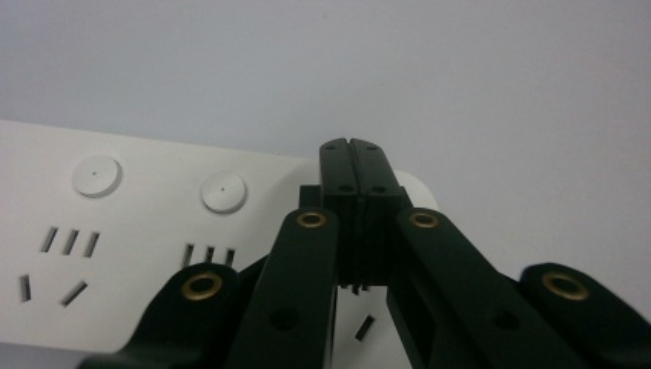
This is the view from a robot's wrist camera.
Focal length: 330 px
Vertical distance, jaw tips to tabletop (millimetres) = 41
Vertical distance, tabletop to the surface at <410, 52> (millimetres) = 0
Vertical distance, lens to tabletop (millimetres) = 137
